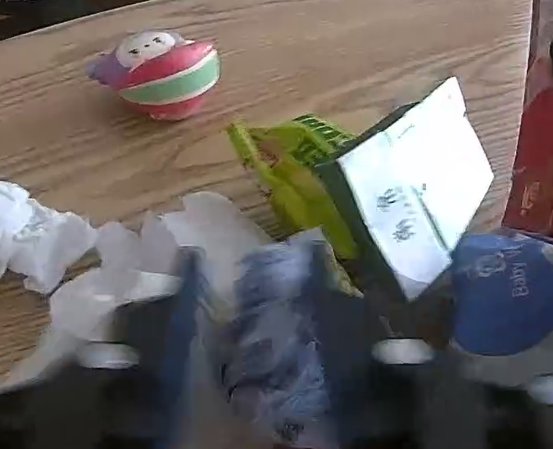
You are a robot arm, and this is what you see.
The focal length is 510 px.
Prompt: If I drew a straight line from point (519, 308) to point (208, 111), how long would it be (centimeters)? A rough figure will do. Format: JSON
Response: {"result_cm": 21}

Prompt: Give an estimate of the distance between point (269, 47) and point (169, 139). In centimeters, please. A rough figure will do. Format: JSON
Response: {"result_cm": 11}

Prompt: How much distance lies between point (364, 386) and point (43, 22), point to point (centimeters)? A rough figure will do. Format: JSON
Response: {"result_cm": 84}

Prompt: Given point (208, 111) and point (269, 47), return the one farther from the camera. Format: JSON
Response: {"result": "point (269, 47)"}

